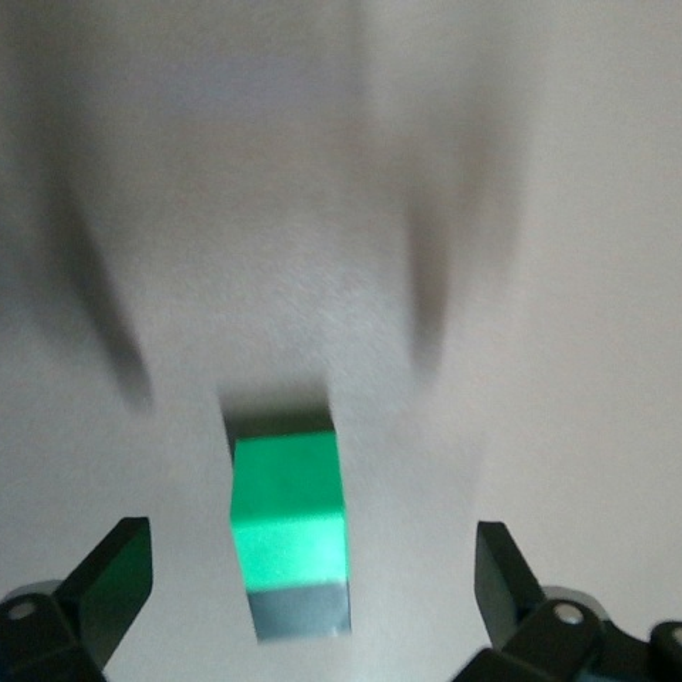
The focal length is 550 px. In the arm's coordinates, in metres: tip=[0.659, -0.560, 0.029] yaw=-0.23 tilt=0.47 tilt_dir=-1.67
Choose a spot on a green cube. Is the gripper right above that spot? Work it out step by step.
Green cube: at (289, 515)
Spot straight below the gripper: (315, 555)
Offset right in the image ~ -0.006 m
Offset up in the image ~ 0.024 m
Image right, in the arm's axes = (cos(yaw), sin(yaw)) = (cos(-0.23), sin(-0.23)) = (0.974, -0.228)
Image up, in the arm's axes = (-sin(yaw), cos(yaw)) = (0.228, 0.974)
Move = offset right * image right + offset up * image up = -0.006 * (0.974, -0.228) + 0.024 * (0.228, 0.974) = (0.000, 0.025) m
Goal = tip + move = (0.659, -0.560) + (0.000, 0.025) = (0.659, -0.535) m
Length of the move = sqrt(0.000**2 + 0.025**2) = 0.025 m
Lined up (within 0.02 m)? 0.025 >= 0.02, so no
